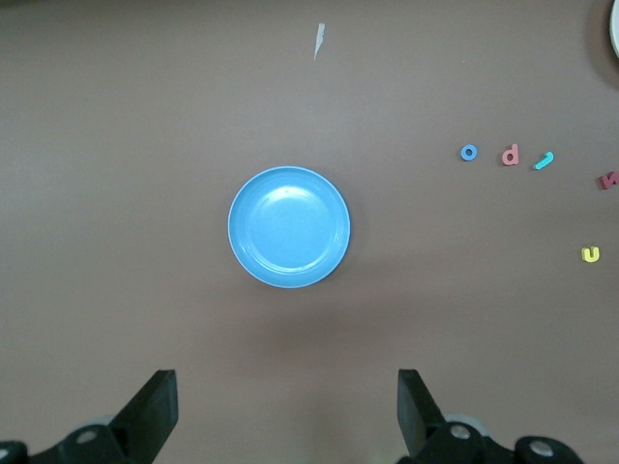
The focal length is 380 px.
Now find how far the surface at (73, 367) is from the surface at (153, 324). I need it in cm. Leave out the unit.
17.4
Work out how far the surface at (153, 324) is from the camera's viewpoint. I need it in cm. Leave out the unit.
65.5
Along the viewing direction, how far away is the surface at (374, 122)? I need it in cm. Leave out the unit.
59.7
The surface at (129, 159) from the surface at (301, 359), distance? I need it in cm. Leave out the unit.
44.7
Checking: how far is the surface at (129, 159) from my camera right now? I need it in cm. Leave out the unit.
61.6
